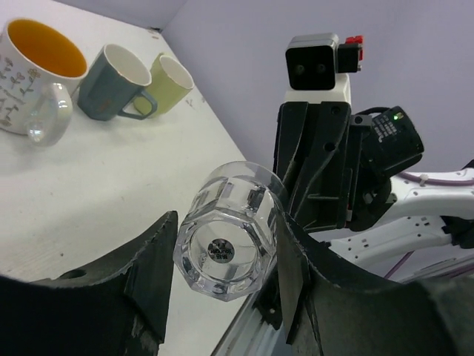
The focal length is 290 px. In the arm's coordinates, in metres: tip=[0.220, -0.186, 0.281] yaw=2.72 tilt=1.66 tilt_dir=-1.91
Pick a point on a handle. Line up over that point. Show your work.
Handle: at (48, 122)
Spot straight below the gripper: (225, 228)
Error right in the image: about -0.117 m
Error up in the image: about 0.202 m
Image right, in the arm's axes = (cos(yaw), sin(yaw)) = (cos(2.72), sin(2.72)) = (-0.912, 0.409)
Image up, in the arm's axes = (-sin(yaw), cos(yaw)) = (-0.409, -0.912)
Move = error right * image right + error up * image up = -0.117 * (-0.912, 0.409) + 0.202 * (-0.409, -0.912) = (0.024, -0.232) m
Goal = tip + move = (0.220, -0.186) + (0.024, -0.232) = (0.244, -0.418) m
Distance to move = sqrt(0.024^2 + (-0.232)^2) = 0.233 m
Lined up already (within 0.02 m)? 0.233 >= 0.02, so no
